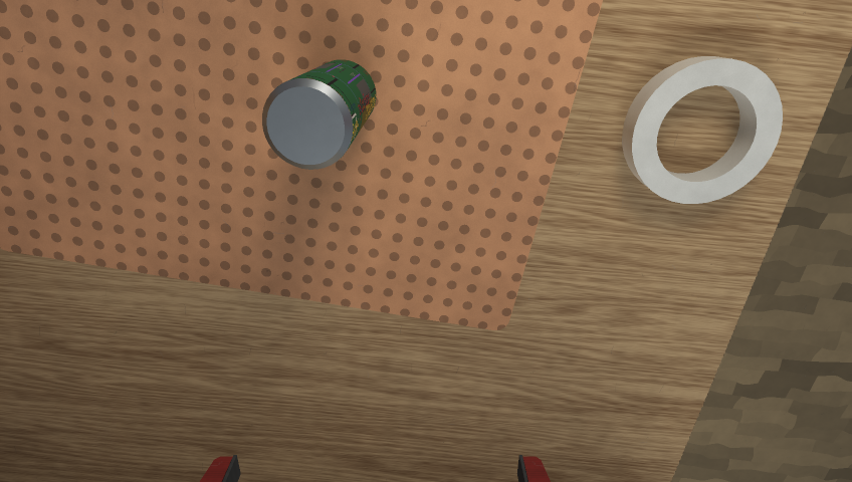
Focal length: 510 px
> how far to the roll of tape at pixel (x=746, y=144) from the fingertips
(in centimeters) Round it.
42 centimeters
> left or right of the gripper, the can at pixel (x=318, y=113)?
left
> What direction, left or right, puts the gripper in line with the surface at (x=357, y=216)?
left
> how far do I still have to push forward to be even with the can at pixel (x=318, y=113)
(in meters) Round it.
0.21 meters
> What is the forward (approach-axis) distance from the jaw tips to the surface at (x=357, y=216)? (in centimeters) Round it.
35 centimeters
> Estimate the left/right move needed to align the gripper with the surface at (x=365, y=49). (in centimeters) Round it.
4 centimeters to the left
